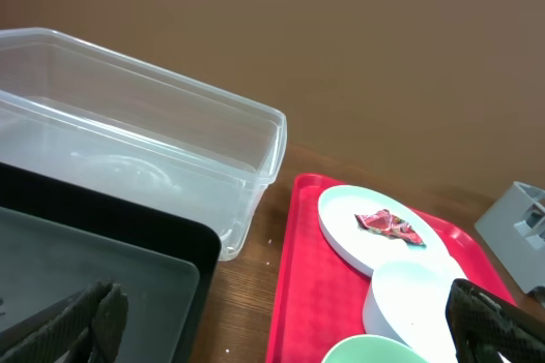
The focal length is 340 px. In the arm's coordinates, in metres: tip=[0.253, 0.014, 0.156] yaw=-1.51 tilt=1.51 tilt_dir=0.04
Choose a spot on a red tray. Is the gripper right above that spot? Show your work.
Red tray: pixel (321, 285)
Where the gripper would land: below the image
Error right in the image ≈ 0.096 m
Error up in the image ≈ 0.173 m
Image right, in the arm's axes = (cos(yaw), sin(yaw)) = (cos(-1.51), sin(-1.51)) = (0.061, -0.998)
Image up, in the arm's axes = (-sin(yaw), cos(yaw)) = (0.998, 0.061)
Move = error right × image right + error up × image up = 0.096 × (0.061, -0.998) + 0.173 × (0.998, 0.061) = (0.179, -0.085) m
New position = tip + move = (0.253, 0.014) + (0.179, -0.085) = (0.432, -0.071) m
Distance to move = √(0.179² + (-0.085)²) = 0.198 m
Lined up (within 0.02 m)? 0.198 ≥ 0.02, so no
